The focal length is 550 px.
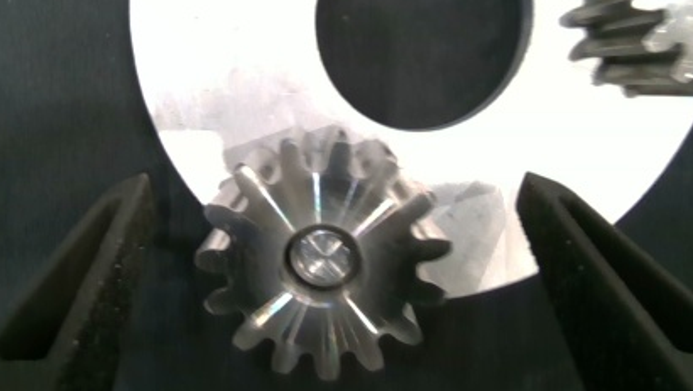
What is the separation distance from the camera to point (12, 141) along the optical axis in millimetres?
136

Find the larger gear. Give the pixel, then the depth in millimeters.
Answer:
[318,269], 106 millimeters

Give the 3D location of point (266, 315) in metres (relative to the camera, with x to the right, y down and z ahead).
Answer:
(-0.016, 0.024, 0.107)

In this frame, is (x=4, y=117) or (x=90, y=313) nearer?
(x=90, y=313)

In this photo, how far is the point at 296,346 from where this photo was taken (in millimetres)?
109

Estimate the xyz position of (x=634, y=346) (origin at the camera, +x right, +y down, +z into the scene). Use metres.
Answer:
(0.043, 0.023, 0.087)

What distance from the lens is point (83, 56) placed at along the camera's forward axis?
0.133 meters

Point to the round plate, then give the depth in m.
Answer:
[242,65], 0.126 m

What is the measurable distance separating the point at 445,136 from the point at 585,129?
0.033 metres

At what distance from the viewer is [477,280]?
142mm

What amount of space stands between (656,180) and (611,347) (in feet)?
0.230

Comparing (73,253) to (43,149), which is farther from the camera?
(43,149)

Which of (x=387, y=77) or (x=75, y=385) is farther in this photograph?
(x=387, y=77)

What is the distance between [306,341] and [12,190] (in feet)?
0.302

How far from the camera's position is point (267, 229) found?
10.5 centimetres

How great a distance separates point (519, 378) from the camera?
0.518 feet

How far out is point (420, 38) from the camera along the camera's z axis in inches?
5.33

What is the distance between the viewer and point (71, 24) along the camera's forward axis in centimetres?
13.2

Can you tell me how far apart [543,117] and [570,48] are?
0.054ft
